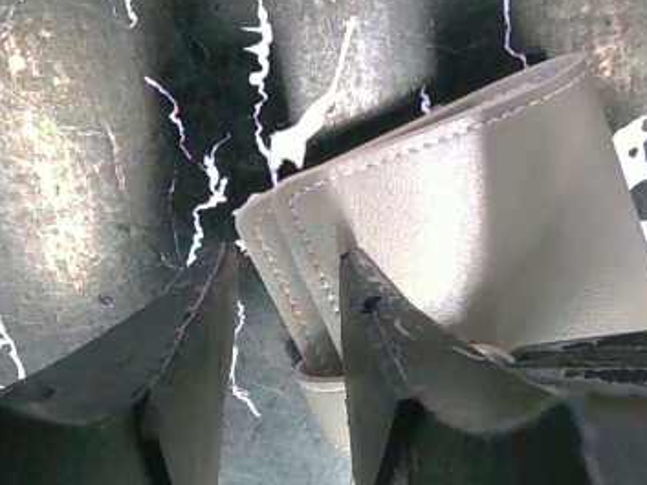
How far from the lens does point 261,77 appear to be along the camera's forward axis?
147 millimetres

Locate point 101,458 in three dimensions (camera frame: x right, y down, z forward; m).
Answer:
(-0.015, 0.015, 0.050)

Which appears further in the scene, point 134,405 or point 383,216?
point 383,216

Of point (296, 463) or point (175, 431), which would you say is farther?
point (296, 463)

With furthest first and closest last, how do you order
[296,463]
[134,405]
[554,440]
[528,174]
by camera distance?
[296,463]
[528,174]
[134,405]
[554,440]

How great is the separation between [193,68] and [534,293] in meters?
0.087

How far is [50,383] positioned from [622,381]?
0.082 meters

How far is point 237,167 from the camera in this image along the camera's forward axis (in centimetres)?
15.4

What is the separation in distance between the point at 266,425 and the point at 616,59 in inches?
4.67

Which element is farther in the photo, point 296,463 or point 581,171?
point 296,463

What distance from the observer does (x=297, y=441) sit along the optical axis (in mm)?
182

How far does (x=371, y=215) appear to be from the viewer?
5.95 inches

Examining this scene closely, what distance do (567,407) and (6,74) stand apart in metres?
0.134

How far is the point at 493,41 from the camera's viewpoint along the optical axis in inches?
6.00

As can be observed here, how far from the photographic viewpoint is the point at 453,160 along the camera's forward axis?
147 millimetres

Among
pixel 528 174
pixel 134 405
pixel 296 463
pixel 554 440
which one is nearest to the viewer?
pixel 554 440

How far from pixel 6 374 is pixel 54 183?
0.155 ft

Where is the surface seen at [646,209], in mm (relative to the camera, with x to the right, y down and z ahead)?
(78, -8, 175)

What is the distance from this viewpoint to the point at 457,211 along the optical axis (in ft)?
0.494

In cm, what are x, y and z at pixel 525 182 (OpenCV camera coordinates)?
(4.2, -1.3, 15.0)

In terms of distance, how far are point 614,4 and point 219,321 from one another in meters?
0.110

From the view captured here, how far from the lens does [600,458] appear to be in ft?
0.111

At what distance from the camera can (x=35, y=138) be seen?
0.472 ft
